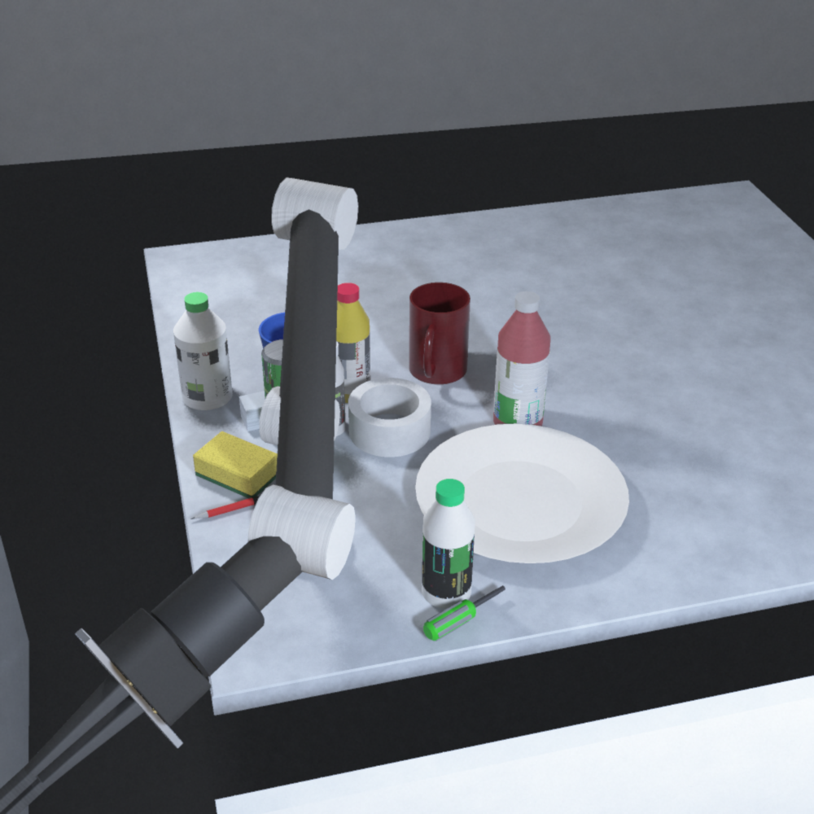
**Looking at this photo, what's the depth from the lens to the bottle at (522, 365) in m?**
1.47

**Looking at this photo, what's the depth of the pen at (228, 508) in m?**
1.41

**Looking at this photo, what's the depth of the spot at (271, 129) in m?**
4.26

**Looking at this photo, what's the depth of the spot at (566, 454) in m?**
1.49

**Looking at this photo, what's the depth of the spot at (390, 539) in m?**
1.38

